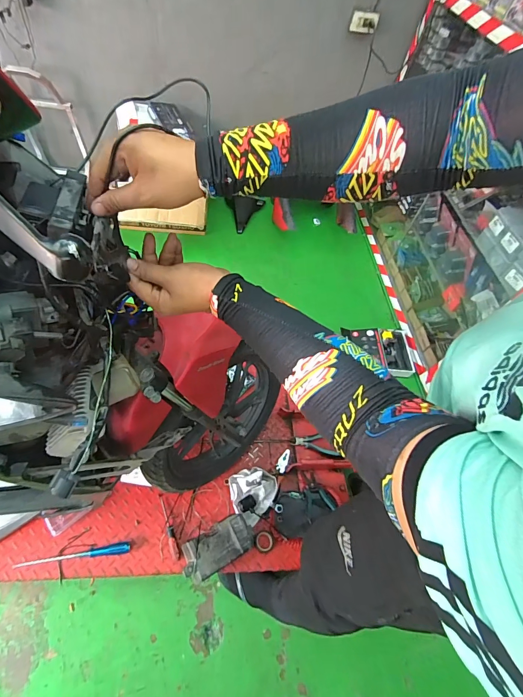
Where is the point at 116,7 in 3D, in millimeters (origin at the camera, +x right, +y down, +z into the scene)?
(-675, -1575, 1415)

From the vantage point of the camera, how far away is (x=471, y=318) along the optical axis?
1.31m

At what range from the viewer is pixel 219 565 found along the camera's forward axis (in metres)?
0.89

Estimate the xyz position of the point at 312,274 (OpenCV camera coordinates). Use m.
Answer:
(0.281, -0.443, 1.977)

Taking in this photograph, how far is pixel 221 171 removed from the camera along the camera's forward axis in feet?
1.06

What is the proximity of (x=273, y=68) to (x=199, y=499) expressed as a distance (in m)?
2.09

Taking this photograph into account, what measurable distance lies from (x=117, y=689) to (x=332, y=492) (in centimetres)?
78.2

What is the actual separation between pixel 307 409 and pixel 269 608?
3.191 ft

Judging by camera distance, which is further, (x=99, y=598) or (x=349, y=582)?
(x=99, y=598)

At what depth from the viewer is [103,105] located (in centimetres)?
165.2

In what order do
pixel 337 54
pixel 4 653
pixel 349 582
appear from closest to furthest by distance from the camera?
pixel 349 582 < pixel 4 653 < pixel 337 54

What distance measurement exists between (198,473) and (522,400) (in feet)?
3.01

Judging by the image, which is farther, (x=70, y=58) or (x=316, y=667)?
(x=70, y=58)

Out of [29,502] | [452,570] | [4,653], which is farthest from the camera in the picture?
[4,653]

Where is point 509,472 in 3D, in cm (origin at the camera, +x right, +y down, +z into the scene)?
(11.8, 5.8, 17.8)

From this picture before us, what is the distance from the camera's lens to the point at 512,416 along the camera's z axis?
0.18m

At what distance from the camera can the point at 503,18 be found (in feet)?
3.73

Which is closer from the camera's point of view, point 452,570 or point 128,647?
point 452,570

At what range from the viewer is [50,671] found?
36.34 inches

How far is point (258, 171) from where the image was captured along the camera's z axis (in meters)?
0.33

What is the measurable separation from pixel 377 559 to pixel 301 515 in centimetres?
59.5

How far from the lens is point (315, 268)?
6.479 feet

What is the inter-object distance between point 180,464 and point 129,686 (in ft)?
1.96
